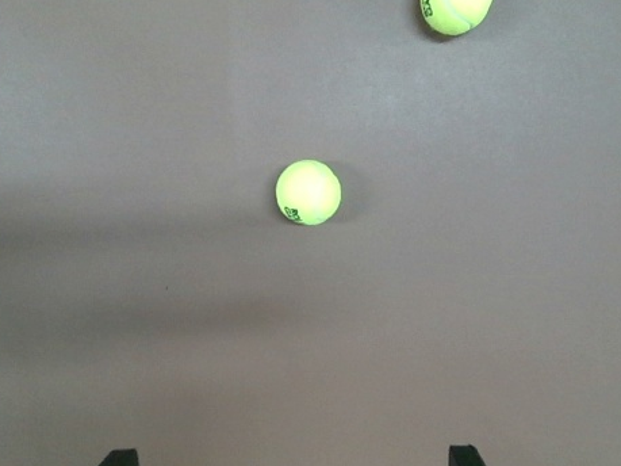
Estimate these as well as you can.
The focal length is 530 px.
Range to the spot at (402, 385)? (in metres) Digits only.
0.623
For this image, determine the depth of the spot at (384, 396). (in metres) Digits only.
0.626
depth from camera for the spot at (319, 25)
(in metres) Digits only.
0.555
